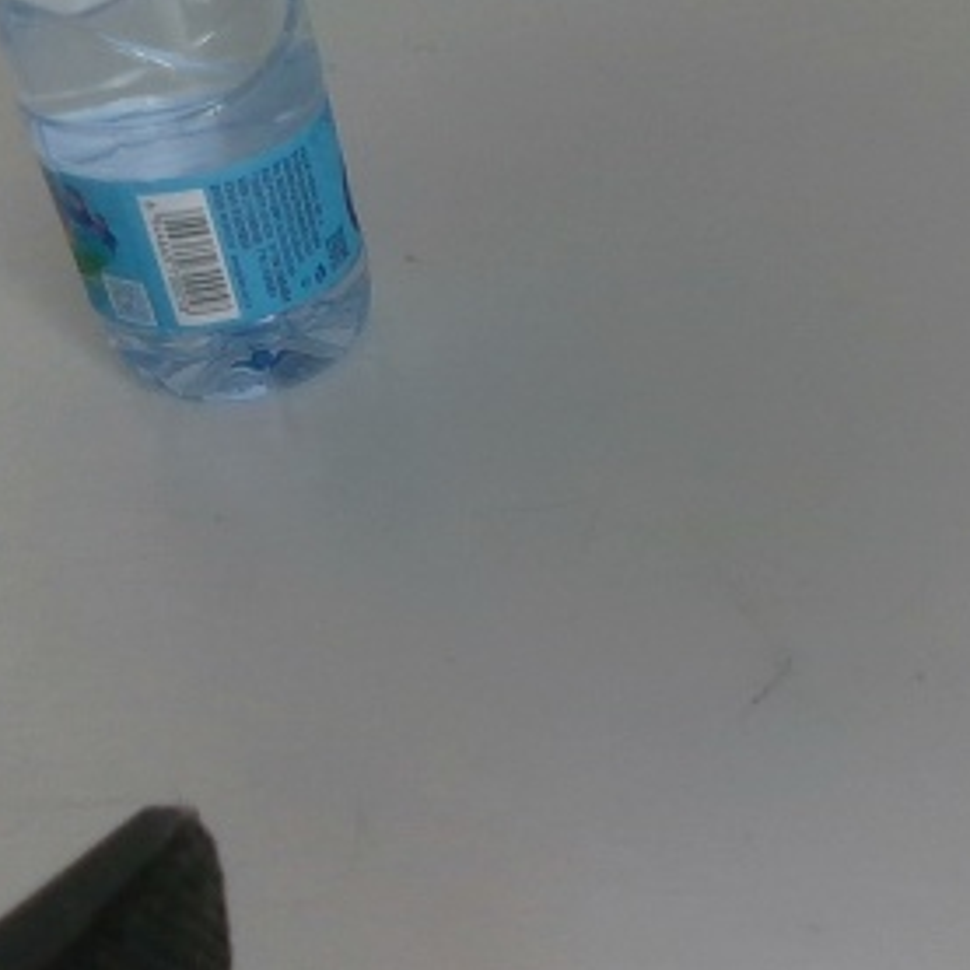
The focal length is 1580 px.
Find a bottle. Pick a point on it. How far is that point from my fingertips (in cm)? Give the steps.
Where the fingertips would meet: pixel (698, 929), depth ≈ 11.9 cm
Bottle: pixel (152, 33), depth ≈ 32.9 cm
Forward = object depth − fingertip depth = 32.9 − 11.9 = 21.0 cm
Right of the fingertips ≈ -10.0 cm
Down from the fingertips ≈ -12.9 cm
Distance = √(forward² + right² + down²) = √(21.0² + (-10.0)² + (-12.9)²) = 26.6 cm
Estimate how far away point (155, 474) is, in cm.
36.2
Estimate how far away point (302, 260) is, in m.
0.368
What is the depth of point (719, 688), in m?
0.296
